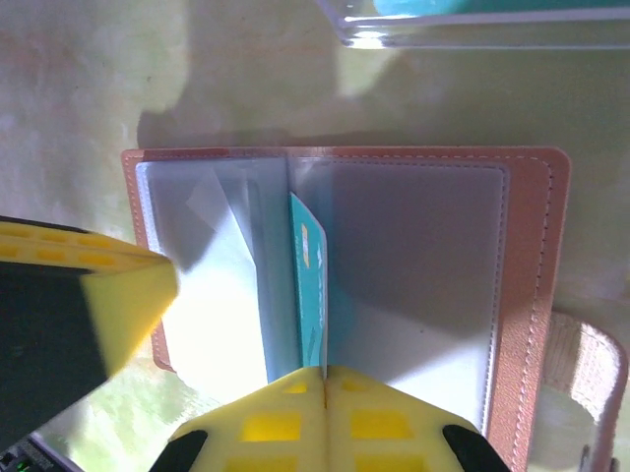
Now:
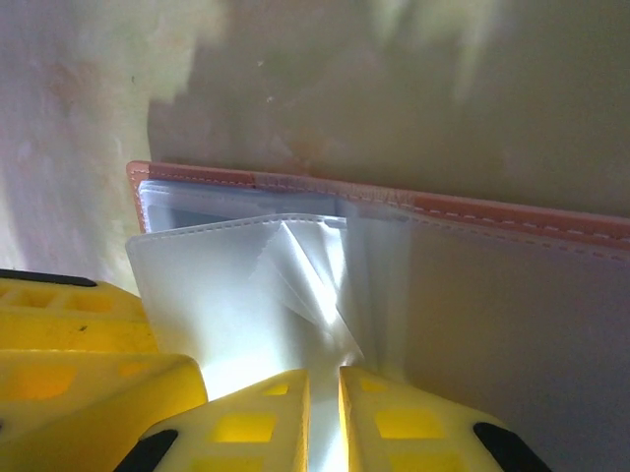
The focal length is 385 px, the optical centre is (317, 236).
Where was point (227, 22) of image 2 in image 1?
[244, 53]
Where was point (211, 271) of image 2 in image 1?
[217, 237]
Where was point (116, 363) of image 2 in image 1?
moved
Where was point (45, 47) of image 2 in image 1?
[53, 35]
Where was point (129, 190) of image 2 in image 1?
[129, 169]
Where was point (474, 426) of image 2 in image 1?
on the gripper
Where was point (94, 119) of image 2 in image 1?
[100, 105]
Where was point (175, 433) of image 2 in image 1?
on the gripper
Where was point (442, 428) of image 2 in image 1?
on the gripper
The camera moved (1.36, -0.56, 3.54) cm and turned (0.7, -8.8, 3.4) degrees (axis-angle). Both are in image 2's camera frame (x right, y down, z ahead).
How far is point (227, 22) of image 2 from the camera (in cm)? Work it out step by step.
Same point in image 1: (244, 53)
Lens distortion: small
Corrected for the turn = (244, 53) rotated by (-0.7, 8.8, -3.4) degrees = (294, 65)
Disparity in x = 294 - 227 = 67 px
Pixels from centre = 294 - 317 = -23 px
Depth = (focal length * move right - pixels from centre * move ahead) / disparity = (385 * 1.36 - (-23) * 3.54) / 67 = (523.6 - (-81.42)) / 67 = 605.02 / 67 = 9.0 cm
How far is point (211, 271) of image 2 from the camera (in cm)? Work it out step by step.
Same point in image 1: (217, 237)
Lens distortion: small
Corrected for the turn = (217, 237) rotated by (-0.7, 8.8, -3.4) degrees = (278, 246)
Disparity in x = 278 - 211 = 67 px
Pixels from centre = 278 - 317 = -39 px
Depth = (focal length * move right - pixels from centre * move ahead) / disparity = (385 * 1.36 - (-39) * 3.54) / 67 = (523.6 - (-138.06)) / 67 = 661.66 / 67 = 9.9 cm
